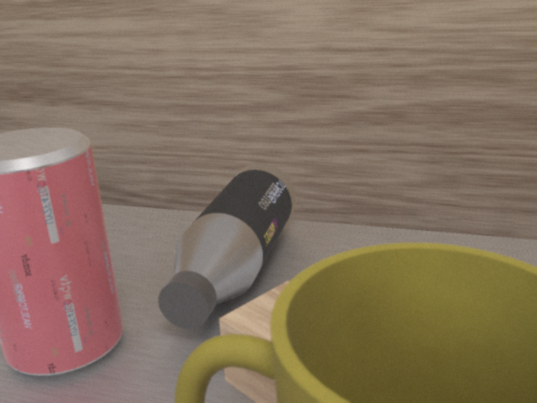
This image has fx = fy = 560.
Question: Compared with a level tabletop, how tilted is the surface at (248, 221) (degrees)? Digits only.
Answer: 41

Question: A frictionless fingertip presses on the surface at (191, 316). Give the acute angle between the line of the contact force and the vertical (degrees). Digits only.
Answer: 90

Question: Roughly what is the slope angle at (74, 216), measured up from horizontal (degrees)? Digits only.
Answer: 90

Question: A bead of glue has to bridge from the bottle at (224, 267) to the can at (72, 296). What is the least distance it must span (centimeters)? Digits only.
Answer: 2.5

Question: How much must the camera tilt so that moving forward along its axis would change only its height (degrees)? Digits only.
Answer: 67

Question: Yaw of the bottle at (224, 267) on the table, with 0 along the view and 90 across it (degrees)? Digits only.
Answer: 16

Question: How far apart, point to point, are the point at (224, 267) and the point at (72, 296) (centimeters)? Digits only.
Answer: 8.5

